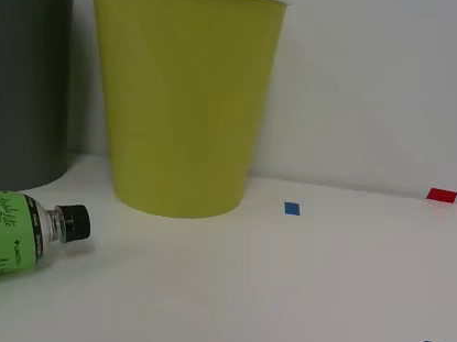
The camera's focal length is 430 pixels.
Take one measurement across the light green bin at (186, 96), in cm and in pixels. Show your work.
True size ≈ 16.9 cm
Edges: (103, 88), (261, 115)
Size in pixels = √((261 − 103)² + (115 − 88)²) = 160 px
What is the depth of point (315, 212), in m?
0.554
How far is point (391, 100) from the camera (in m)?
0.590
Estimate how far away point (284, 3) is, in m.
0.415
